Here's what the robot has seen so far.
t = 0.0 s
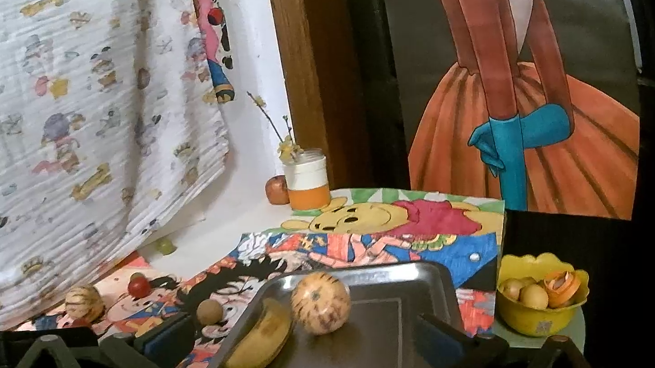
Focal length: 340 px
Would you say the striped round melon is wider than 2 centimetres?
Yes.
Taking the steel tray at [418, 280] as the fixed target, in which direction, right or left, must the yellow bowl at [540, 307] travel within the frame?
Left.
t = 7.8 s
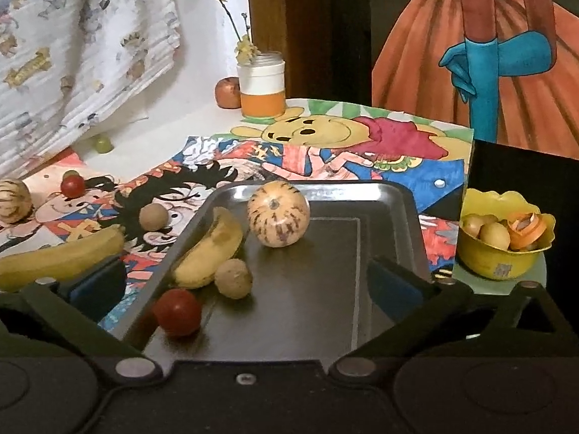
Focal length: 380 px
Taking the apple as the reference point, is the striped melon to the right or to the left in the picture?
Left.
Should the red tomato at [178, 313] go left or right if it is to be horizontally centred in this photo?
Right.
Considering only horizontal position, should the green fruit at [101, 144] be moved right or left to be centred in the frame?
Right.
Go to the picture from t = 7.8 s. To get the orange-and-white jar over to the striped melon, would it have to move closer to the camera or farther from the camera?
Closer.
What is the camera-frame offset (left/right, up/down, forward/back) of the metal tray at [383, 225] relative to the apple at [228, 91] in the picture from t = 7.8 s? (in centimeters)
Right by 15.4 centimetres, then down by 19.3 centimetres, then back by 37.2 centimetres.
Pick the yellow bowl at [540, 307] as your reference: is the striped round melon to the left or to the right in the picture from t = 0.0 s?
Left.
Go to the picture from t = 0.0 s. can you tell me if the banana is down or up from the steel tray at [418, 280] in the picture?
Down.
